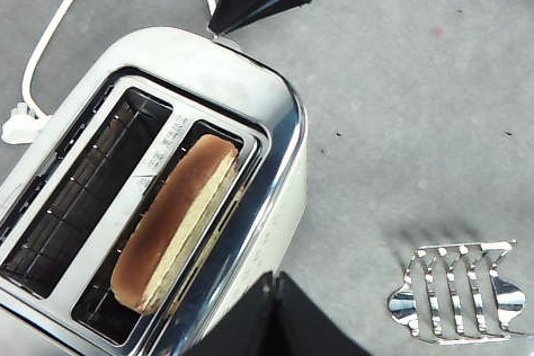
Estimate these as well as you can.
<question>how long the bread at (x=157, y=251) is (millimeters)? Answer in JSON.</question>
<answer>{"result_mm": 105}</answer>
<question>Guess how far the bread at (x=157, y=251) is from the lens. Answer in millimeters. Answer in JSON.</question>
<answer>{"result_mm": 259}</answer>
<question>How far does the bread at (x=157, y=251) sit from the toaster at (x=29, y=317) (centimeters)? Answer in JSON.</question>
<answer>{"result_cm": 9.6}</answer>
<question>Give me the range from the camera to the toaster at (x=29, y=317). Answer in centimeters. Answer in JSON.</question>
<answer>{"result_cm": 29.3}</answer>
